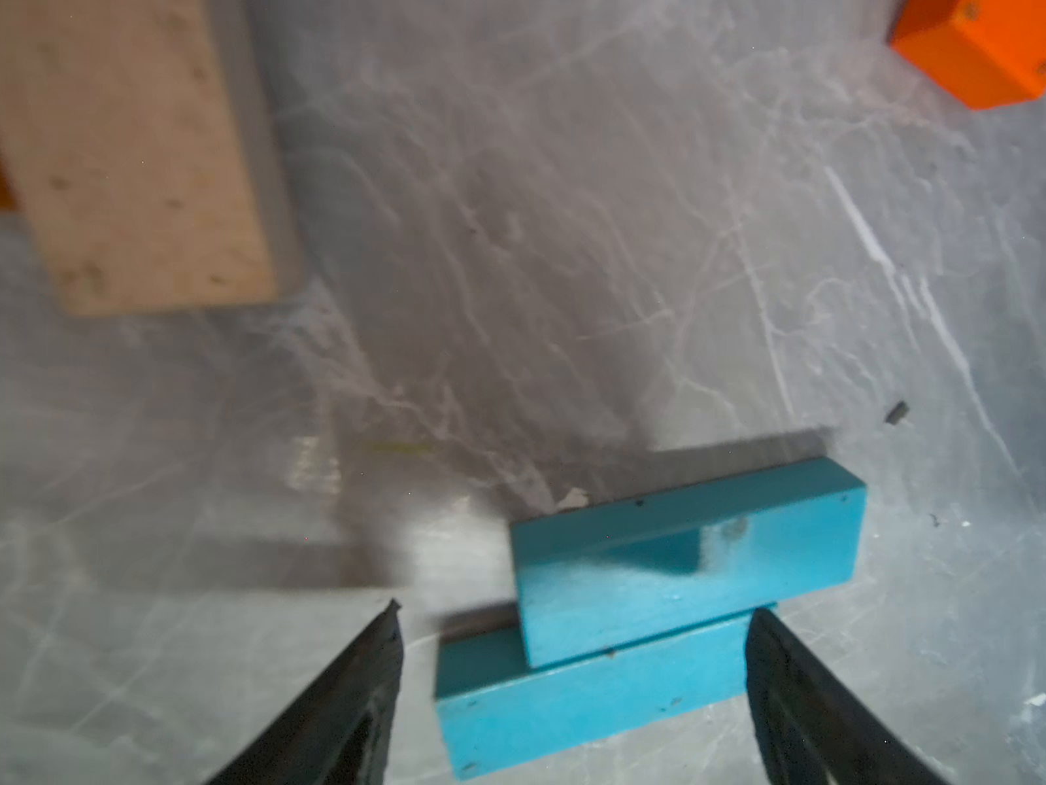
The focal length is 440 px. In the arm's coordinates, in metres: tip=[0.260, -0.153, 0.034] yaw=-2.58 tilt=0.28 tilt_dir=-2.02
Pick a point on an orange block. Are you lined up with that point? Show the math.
Orange block: at (990, 47)
Going straight down, the gripper lands at: (572, 612)
Gap right in the image ≈ 0.080 m
Gap up in the image ≈ 0.108 m
Image right, in the arm's axes = (cos(yaw), sin(yaw)) = (cos(-2.58), sin(-2.58)) = (-0.846, -0.533)
Image up, in the arm's axes = (-sin(yaw), cos(yaw)) = (0.533, -0.846)
Move = gap right * image right + gap up * image up = 0.080 * (-0.846, -0.533) + 0.108 * (0.533, -0.846) = (-0.010, -0.134) m
Target = tip + move = (0.260, -0.153) + (-0.010, -0.134) = (0.250, -0.287) m
Length of the move = sqrt((-0.010)^2 + (-0.134)^2) = 0.134 m
Lined up (within 0.02 m)? 0.134 >= 0.02, so no
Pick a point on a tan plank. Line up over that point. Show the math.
Tan plank: at (118, 88)
Going straight down, the gripper lands at: (572, 612)
Gap right in the image ≈ -0.060 m
Gap up in the image ≈ 0.094 m
Image right, in the arm's axes = (cos(yaw), sin(yaw)) = (cos(-2.58), sin(-2.58)) = (-0.846, -0.533)
Image up, in the arm's axes = (-sin(yaw), cos(yaw)) = (0.533, -0.846)
Move = gap right * image right + gap up * image up = -0.060 * (-0.846, -0.533) + 0.094 * (0.533, -0.846) = (0.101, -0.048) m
Target = tip + move = (0.260, -0.153) + (0.101, -0.048) = (0.361, -0.201) m
Length of the move = sqrt(0.101^2 + (-0.048)^2) = 0.112 m
Lined up to begin with (within 0.02 m)? 0.112 >= 0.02, so no
